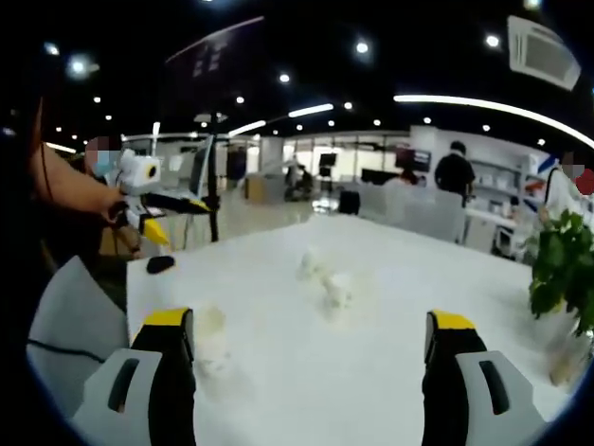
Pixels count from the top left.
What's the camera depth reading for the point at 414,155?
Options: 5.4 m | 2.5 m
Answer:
2.5 m
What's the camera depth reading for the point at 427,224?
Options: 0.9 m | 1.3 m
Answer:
0.9 m
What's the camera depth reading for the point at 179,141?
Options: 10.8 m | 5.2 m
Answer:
5.2 m
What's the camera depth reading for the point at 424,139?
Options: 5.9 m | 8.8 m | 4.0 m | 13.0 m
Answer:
4.0 m
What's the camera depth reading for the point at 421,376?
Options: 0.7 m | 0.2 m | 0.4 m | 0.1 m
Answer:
0.2 m
